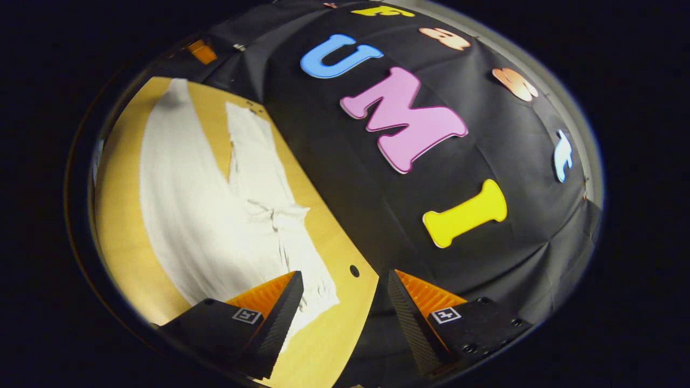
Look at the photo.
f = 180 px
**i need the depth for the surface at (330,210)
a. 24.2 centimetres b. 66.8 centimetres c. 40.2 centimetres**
b

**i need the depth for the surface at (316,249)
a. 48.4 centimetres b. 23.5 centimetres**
a

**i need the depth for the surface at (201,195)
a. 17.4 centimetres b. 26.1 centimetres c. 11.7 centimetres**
b

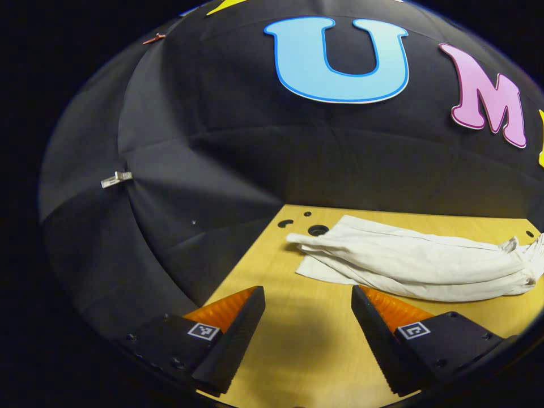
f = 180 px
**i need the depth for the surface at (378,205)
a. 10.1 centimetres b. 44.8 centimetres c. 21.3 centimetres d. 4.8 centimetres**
b

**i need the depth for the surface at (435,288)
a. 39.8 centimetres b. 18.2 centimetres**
b

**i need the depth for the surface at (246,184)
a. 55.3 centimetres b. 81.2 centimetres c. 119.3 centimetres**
a

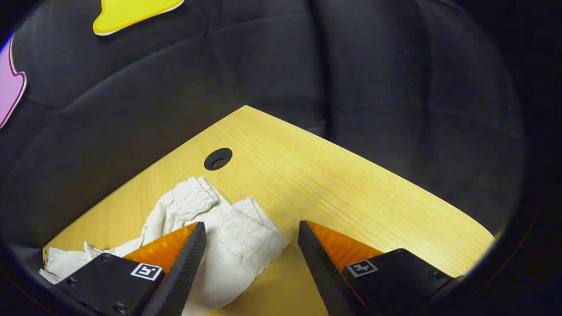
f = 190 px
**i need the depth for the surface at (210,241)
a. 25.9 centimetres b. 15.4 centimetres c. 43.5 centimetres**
b

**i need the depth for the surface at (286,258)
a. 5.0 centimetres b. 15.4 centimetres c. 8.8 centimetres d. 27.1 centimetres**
b

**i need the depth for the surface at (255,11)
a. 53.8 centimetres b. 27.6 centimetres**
b

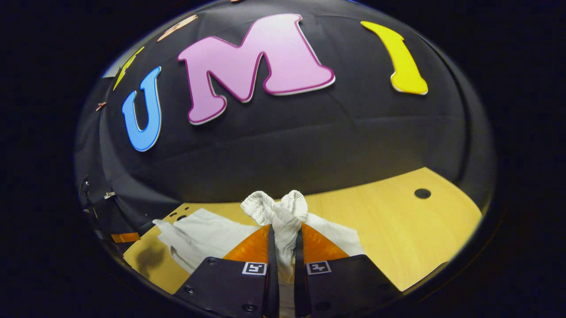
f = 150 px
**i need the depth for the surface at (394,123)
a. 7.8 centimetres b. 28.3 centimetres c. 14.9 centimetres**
b

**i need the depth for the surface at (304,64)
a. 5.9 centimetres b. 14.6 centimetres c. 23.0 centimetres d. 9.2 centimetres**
c

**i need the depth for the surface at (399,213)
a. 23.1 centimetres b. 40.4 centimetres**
a

